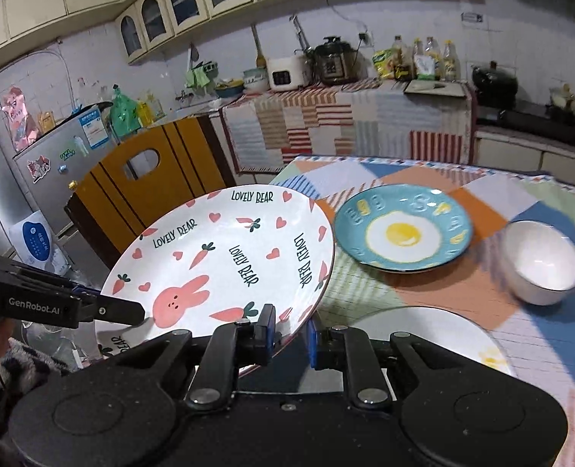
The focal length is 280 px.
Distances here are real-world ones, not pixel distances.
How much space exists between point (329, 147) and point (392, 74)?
0.559 m

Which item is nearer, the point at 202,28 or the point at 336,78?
the point at 336,78

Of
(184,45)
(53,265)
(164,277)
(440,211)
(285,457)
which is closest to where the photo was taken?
(285,457)

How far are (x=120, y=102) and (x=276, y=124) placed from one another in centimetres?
145.4

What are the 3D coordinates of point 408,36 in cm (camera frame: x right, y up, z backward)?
(64.8, 108.2, -117.8)

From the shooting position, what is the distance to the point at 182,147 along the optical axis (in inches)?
24.57

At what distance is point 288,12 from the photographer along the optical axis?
137.1 centimetres

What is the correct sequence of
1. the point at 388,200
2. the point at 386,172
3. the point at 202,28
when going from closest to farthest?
the point at 388,200
the point at 386,172
the point at 202,28

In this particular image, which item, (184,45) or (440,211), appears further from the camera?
(184,45)

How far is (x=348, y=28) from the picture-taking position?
51.25 inches

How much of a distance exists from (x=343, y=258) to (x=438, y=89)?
1.088 m

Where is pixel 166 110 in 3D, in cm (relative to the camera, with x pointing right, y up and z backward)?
(-106.5, 110.4, -222.0)

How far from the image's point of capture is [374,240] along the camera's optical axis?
0.392m

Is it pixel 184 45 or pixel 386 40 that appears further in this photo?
pixel 184 45

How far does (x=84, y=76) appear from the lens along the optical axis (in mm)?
1556

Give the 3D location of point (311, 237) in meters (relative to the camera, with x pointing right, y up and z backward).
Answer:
(0.015, -0.003, -0.184)

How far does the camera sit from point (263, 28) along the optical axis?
1.505 metres

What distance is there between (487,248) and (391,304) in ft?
0.565

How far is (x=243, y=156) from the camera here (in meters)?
1.717

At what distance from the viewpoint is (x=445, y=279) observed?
1.021 ft

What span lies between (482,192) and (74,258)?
145.1 centimetres

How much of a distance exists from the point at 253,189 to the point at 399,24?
5.156ft

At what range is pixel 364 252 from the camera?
372 mm
